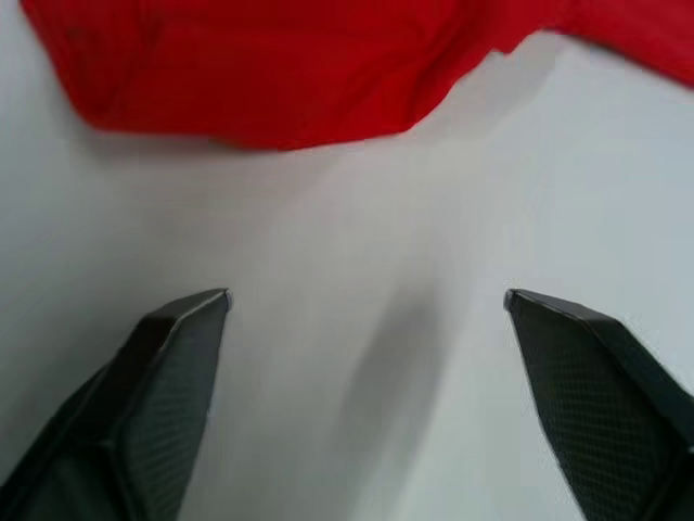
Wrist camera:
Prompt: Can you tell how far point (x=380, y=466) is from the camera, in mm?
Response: That's 103 millimetres.

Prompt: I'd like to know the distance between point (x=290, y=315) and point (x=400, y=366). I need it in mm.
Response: Close to 32 millimetres.

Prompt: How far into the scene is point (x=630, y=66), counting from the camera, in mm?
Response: I'd say 193 millimetres.

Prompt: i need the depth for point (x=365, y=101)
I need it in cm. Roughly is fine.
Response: That's 13 centimetres.

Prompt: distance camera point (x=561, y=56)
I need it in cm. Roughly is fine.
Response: It's roughly 17 centimetres from the lens.

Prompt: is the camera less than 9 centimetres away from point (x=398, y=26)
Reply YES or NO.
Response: NO

